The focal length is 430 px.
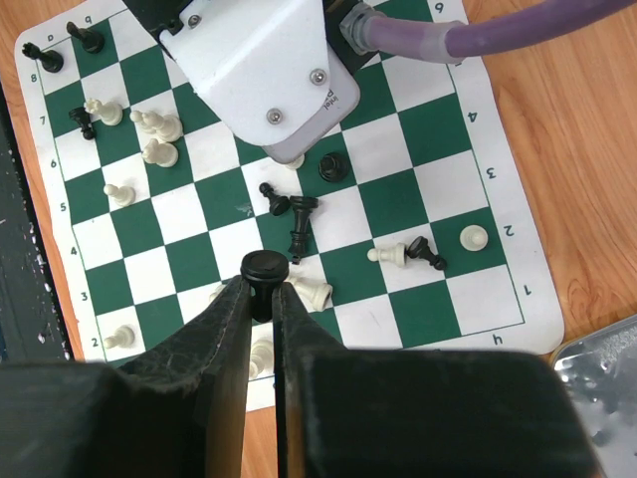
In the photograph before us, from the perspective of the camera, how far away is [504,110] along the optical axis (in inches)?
10.80

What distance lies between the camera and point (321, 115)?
0.510 ft

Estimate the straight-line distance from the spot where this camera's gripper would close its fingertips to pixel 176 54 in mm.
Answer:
93

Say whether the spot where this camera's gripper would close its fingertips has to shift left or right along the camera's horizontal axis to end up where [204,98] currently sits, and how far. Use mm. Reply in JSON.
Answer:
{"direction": "left", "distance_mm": 18}

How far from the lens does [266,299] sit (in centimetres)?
13.7

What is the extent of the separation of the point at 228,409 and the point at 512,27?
0.102 metres

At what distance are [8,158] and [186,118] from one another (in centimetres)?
16.8

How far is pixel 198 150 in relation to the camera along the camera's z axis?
12.01 inches

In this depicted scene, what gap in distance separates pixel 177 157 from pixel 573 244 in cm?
26.6

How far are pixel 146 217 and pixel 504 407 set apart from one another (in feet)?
1.033

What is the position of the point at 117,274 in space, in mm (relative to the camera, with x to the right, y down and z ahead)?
(-155, 27, 317)

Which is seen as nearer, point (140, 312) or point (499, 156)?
point (499, 156)

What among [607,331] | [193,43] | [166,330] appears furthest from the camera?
[166,330]

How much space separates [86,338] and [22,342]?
65 mm

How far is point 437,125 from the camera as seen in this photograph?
0.914 feet

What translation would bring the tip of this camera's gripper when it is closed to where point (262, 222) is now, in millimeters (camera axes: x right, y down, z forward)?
(-20, -29, 150)

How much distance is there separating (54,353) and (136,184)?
0.514ft

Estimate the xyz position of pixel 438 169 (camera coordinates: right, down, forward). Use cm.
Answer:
(7.5, -4.4, 27.9)

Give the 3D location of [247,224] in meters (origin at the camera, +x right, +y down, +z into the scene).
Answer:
(-0.051, -0.010, 0.299)

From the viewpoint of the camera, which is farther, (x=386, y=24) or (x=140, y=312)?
(x=140, y=312)

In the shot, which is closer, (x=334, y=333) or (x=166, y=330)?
(x=334, y=333)

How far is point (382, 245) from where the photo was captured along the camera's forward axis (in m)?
0.285

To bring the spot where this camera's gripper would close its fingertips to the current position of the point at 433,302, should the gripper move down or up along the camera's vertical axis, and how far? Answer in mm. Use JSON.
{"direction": "down", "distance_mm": 23}

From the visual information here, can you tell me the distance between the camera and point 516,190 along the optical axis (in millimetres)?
272

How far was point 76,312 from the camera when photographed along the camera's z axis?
32.2 centimetres

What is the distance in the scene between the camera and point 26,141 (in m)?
0.332

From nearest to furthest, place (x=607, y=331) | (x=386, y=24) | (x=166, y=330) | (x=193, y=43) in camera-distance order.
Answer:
(x=386, y=24)
(x=193, y=43)
(x=607, y=331)
(x=166, y=330)
